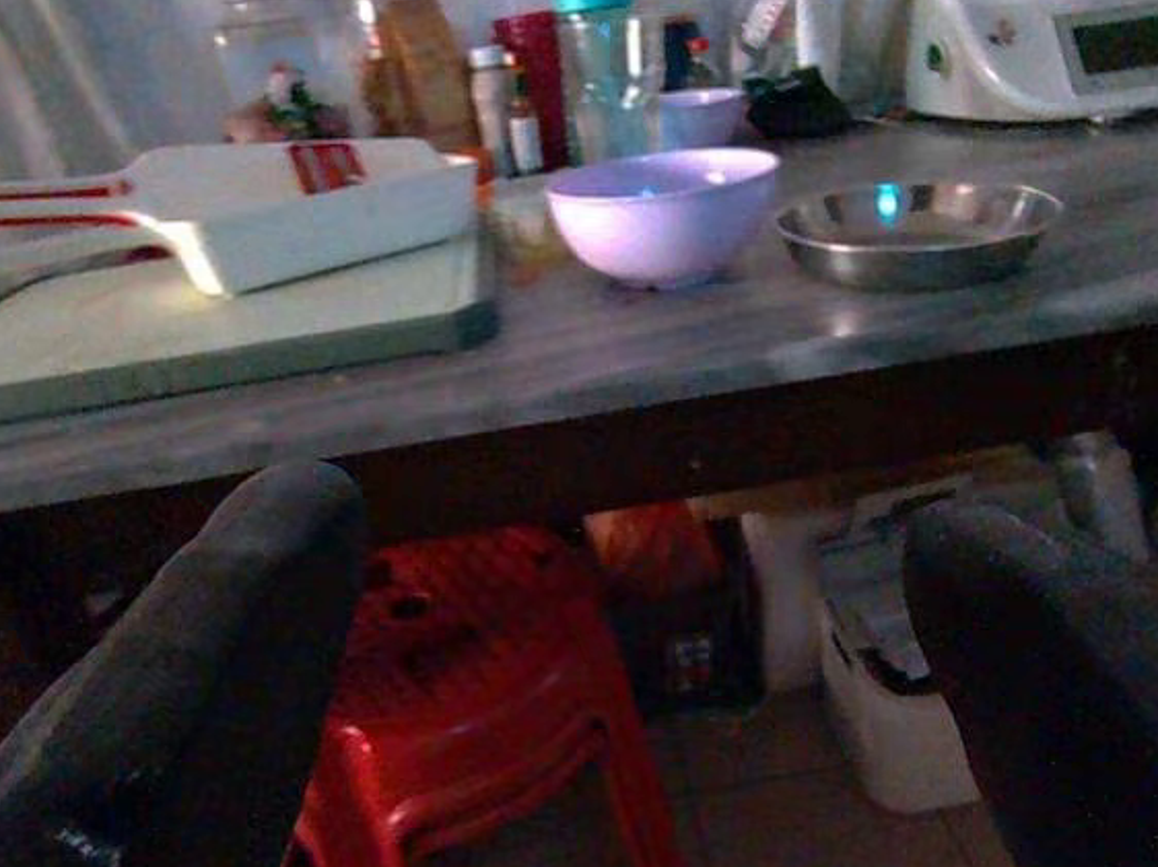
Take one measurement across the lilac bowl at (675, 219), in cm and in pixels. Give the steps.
Actual span ≈ 11.9 cm
Edges: (563, 236), (769, 205)
Span in pixels = sqrt((769 - 563)^2 + (236 - 205)^2) = 208 px
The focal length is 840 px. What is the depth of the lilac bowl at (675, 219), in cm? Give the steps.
Depth = focal length * actual span / span in pixels = 840 * 11.9 / 208 = 48.1 cm
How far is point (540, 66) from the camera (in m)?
0.891
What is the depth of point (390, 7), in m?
0.830
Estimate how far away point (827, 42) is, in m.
0.901
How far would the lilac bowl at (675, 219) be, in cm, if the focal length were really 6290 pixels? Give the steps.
Depth = focal length * actual span / span in pixels = 6290 * 11.9 / 208 = 359.9 cm
